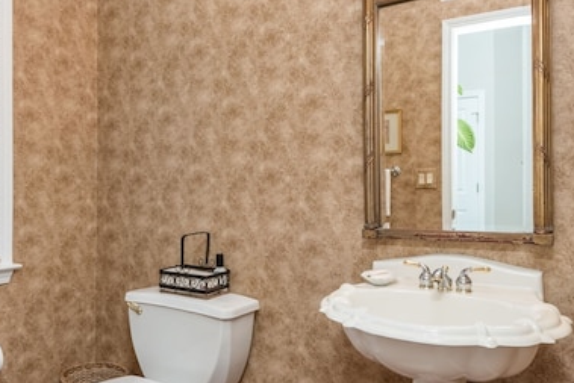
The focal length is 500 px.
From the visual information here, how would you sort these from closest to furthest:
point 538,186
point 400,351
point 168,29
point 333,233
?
point 400,351 < point 538,186 < point 333,233 < point 168,29

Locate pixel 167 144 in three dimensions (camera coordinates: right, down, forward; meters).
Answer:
(-0.55, -0.21, 2.25)

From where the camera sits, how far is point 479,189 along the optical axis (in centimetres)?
166

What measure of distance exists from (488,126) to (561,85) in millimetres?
221

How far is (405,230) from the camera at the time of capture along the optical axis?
1.76 metres

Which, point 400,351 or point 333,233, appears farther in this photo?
point 333,233

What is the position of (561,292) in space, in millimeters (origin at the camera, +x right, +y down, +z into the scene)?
(805, 302, 1559)

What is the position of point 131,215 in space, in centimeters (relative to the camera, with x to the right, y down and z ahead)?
(-75, 12, 235)

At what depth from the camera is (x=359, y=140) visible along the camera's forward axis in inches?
72.5

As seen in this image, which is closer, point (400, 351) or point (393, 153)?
point (400, 351)

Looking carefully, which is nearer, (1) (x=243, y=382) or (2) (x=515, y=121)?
(2) (x=515, y=121)

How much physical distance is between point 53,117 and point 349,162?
1385 millimetres

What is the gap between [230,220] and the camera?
2.09 meters

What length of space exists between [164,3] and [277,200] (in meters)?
1.07

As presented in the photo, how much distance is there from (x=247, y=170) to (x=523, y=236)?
3.34 feet

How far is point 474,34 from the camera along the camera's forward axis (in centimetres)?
168

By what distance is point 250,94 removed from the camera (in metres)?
2.05

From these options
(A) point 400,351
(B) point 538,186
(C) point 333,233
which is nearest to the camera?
(A) point 400,351

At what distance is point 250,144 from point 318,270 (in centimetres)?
57

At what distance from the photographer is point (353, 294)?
1553mm

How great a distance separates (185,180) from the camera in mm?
2201

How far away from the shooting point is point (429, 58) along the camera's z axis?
1.75 metres

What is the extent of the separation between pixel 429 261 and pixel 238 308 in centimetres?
72
